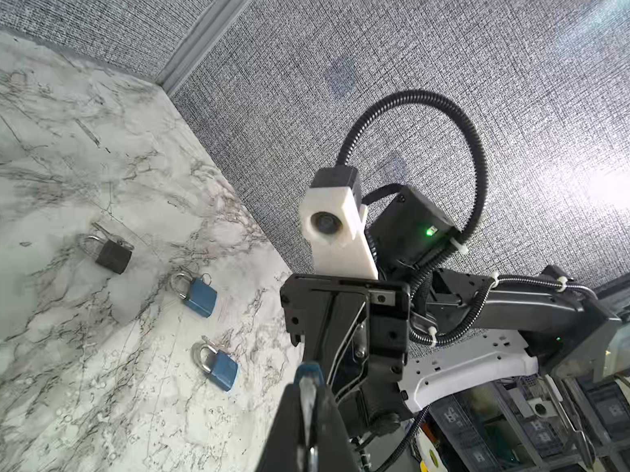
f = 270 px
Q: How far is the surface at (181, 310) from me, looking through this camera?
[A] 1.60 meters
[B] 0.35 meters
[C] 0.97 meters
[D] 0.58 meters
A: [B] 0.35 meters
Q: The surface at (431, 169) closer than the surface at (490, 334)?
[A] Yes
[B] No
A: [B] No
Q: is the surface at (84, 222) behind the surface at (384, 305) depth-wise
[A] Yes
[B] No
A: [A] Yes
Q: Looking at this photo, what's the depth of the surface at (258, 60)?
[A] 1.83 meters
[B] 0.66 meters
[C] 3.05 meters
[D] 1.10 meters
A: [B] 0.66 meters
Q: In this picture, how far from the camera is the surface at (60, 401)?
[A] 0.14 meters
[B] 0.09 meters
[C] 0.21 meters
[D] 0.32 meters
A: [C] 0.21 meters
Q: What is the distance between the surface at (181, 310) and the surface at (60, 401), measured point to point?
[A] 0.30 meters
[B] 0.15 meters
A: [B] 0.15 meters
